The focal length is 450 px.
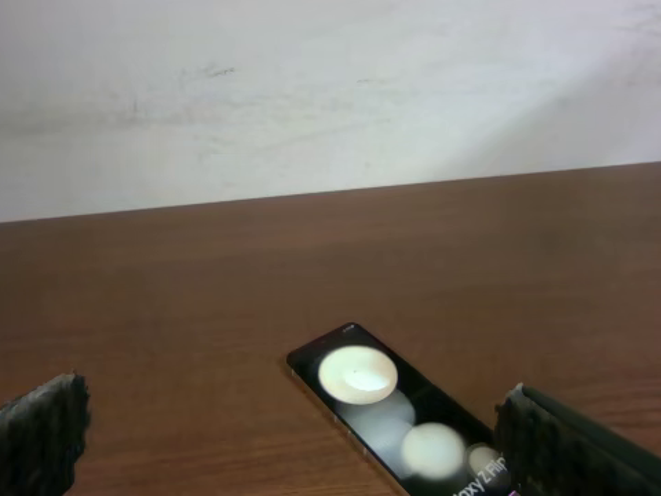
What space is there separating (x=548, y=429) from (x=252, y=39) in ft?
1.758

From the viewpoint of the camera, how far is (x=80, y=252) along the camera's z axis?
50.1 cm

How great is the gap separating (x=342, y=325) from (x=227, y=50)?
0.362 m

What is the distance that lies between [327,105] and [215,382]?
381mm

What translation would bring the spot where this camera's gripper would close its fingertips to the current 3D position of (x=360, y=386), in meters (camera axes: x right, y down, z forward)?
(0.027, 0.062, 0.215)

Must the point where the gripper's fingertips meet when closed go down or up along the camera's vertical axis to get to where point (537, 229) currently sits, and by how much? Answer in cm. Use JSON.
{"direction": "up", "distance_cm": 5.5}

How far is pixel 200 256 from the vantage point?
1.584ft

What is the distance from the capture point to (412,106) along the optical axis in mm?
586

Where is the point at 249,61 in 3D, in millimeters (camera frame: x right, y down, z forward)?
(-97, -225, 533)

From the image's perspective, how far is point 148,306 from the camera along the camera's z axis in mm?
408

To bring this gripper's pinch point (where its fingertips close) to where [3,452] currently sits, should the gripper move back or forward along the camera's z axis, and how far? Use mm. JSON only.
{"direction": "back", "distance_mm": 29}

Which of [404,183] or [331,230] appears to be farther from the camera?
[404,183]

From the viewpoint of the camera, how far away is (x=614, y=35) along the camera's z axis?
1.894ft

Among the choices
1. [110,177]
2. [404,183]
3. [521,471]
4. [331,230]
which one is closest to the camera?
[521,471]

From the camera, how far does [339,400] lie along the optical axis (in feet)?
0.989

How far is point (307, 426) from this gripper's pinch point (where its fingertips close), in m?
0.214

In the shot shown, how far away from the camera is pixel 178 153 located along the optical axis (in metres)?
0.573

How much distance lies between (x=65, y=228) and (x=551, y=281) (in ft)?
1.867

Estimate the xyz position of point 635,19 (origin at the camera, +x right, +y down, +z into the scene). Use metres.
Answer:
(0.376, -0.282, 0.572)

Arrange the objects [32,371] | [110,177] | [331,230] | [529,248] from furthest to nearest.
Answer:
[110,177] > [331,230] > [529,248] > [32,371]

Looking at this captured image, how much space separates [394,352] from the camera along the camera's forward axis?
340 mm

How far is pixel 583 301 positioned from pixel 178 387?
34.4 cm

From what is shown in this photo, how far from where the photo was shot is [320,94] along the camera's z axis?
563mm

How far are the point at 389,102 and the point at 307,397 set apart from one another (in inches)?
15.97

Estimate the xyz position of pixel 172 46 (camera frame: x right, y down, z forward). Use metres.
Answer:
(-0.185, -0.237, 0.513)

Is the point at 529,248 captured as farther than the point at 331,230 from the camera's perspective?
No
